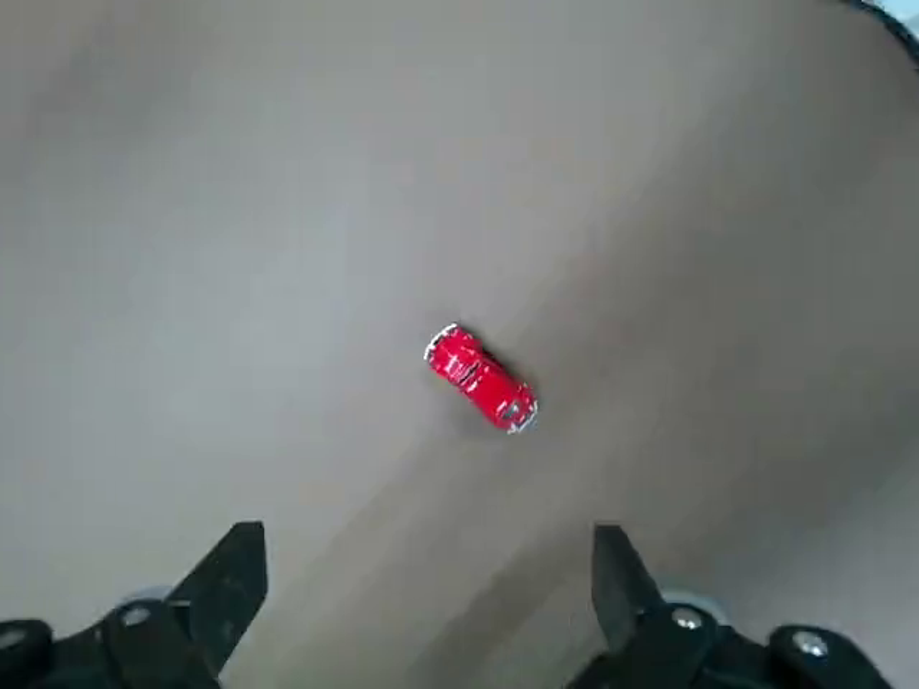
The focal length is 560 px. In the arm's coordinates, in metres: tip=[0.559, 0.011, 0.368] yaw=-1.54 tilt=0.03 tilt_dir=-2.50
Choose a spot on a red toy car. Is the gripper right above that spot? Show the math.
Red toy car: at (454, 352)
Where the gripper would land: (453, 351)
Gap right in the image ≈ 0.001 m
Gap up in the image ≈ 0.000 m
Image right, in the arm's axes = (cos(yaw), sin(yaw)) = (cos(-1.54), sin(-1.54)) = (0.031, -1.000)
Image up, in the arm's axes = (-sin(yaw), cos(yaw)) = (1.000, 0.031)
Move = gap right × image right + gap up × image up = 0.001 × (0.031, -1.000) + 0.000 × (1.000, 0.031) = (0.000, -0.001) m
Goal = tip + move = (0.559, 0.011) + (0.000, -0.001) = (0.559, 0.010) m
Length of the move = √(0.000² + (-0.001)²) = 0.001 m
Lined up (within 0.02 m)? 0.001 < 0.02, so yes
